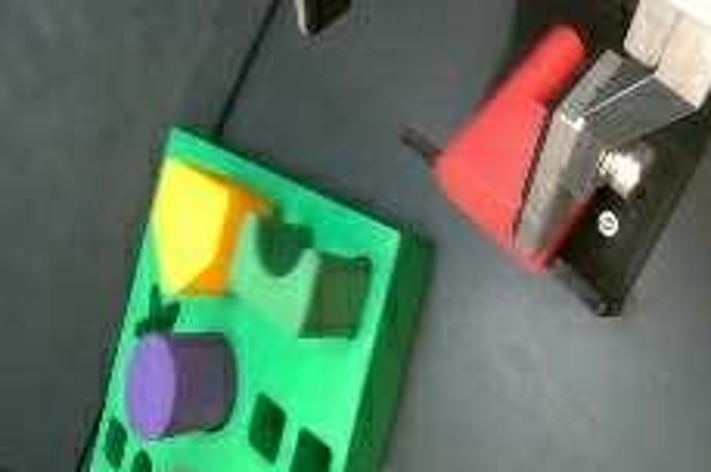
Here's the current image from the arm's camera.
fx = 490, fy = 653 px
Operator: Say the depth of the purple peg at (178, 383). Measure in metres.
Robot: about 0.294 metres
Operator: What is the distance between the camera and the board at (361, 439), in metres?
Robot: about 0.297 metres
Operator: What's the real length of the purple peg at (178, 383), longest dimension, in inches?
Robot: about 2.6 inches
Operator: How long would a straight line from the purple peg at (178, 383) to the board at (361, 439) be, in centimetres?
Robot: about 11.4 centimetres
